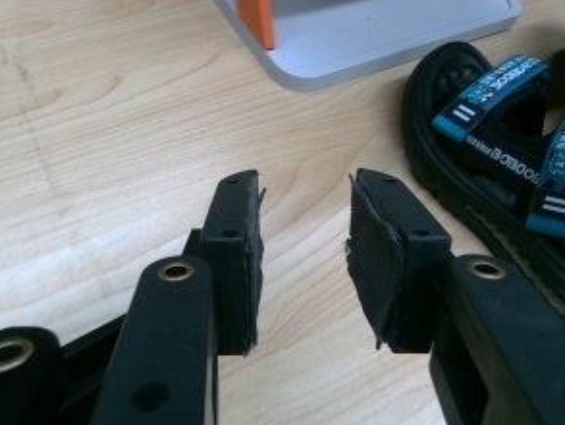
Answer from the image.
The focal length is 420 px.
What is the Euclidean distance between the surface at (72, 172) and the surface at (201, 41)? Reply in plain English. 0.125 meters
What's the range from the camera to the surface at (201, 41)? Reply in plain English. Roughly 0.275 meters from the viewpoint.
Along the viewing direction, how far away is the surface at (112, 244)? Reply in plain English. Roughly 0.195 meters.
